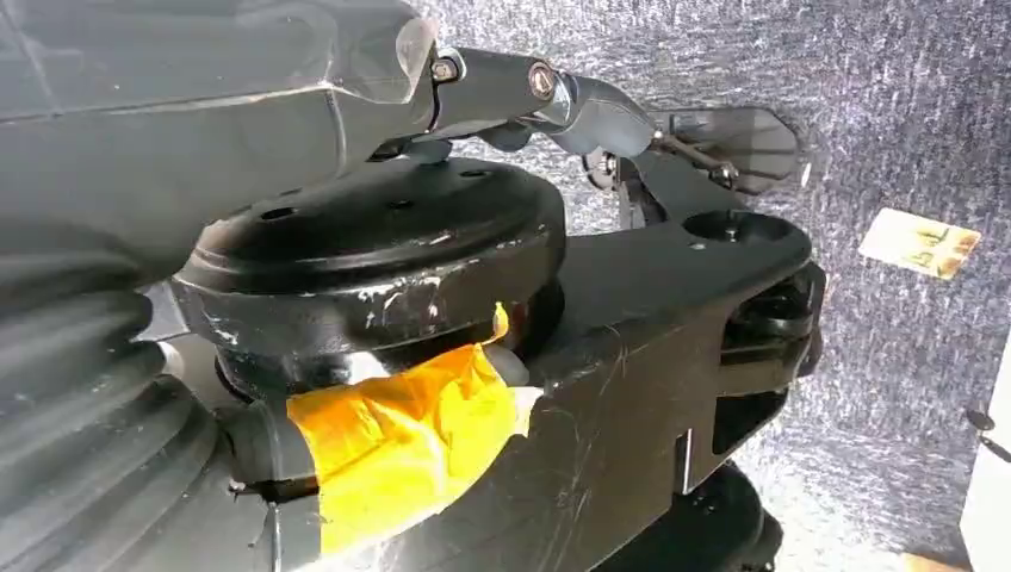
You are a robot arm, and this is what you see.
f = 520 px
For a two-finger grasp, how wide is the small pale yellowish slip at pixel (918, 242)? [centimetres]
5.8 cm
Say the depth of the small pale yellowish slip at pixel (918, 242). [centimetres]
56.0 cm
